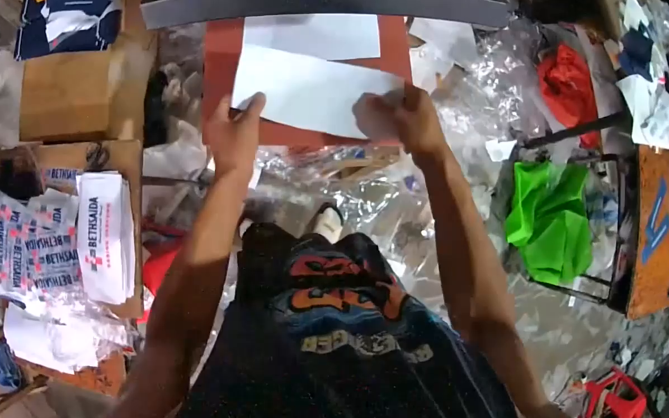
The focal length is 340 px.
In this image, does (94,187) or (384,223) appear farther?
(384,223)

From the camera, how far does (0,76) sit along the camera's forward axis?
3.615ft

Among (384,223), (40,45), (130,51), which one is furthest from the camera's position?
(384,223)

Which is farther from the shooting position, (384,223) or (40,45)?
(384,223)

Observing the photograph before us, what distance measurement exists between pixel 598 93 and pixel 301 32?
140.1 centimetres

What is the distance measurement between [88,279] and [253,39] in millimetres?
608

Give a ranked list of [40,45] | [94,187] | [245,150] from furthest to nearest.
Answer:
[40,45]
[94,187]
[245,150]

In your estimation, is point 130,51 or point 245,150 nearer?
point 245,150

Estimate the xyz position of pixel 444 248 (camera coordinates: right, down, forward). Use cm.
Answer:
(14.7, 5.3, 44.1)

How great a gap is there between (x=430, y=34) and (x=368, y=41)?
103.3cm

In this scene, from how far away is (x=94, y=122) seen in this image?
777 mm

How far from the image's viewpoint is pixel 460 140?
1472mm

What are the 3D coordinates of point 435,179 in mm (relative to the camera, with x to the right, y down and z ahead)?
(135, -38, 443)

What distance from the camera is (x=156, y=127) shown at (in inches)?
47.42

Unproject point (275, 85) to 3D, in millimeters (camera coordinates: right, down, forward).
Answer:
(-82, -181, 473)

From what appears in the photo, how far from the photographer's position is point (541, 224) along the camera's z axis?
1378 millimetres

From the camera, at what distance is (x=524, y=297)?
5.100 feet

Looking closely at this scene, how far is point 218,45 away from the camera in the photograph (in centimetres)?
57.2

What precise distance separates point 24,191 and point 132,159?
360mm

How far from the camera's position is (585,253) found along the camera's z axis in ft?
4.62

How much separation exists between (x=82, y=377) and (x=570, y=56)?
2142mm

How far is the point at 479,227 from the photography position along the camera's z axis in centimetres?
40.6

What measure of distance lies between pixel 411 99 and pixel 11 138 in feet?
6.46
